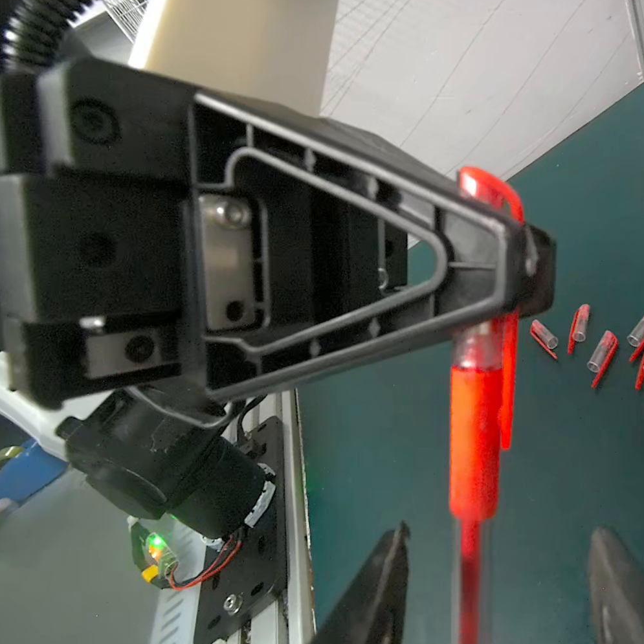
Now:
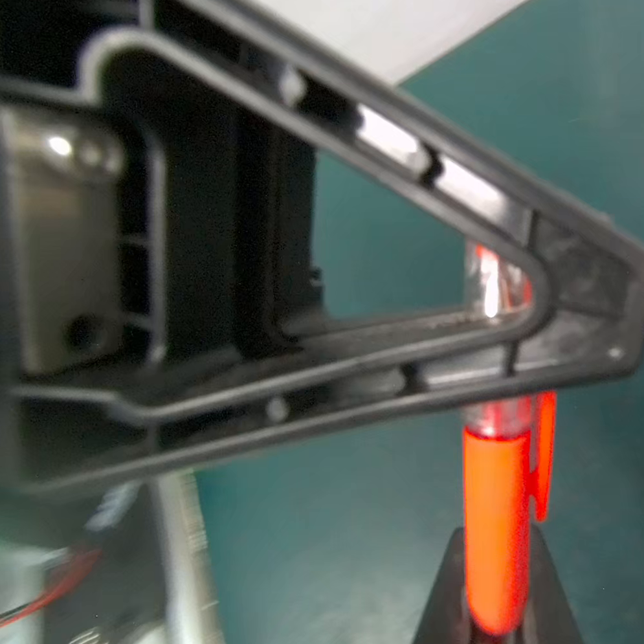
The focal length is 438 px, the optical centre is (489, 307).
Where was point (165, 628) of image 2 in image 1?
[280, 601]
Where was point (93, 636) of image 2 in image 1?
[237, 601]
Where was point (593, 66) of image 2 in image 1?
[643, 167]
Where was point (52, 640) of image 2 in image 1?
[209, 603]
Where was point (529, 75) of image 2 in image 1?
[588, 180]
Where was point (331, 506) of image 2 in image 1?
[403, 519]
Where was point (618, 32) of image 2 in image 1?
out of view
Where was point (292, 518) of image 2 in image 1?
[374, 528]
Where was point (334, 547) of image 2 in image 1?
hidden
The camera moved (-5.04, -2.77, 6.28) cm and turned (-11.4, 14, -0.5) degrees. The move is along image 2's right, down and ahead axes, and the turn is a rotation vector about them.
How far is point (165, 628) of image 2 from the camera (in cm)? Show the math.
In image 1: (280, 601)
Lens distortion: small, but non-square pixels can throw off triangulation
Depth by eye ≈ 23.4 cm
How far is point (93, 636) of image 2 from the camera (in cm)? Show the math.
In image 1: (237, 601)
Lens distortion: small, but non-square pixels can throw off triangulation
Depth by eye ≈ 23.5 cm
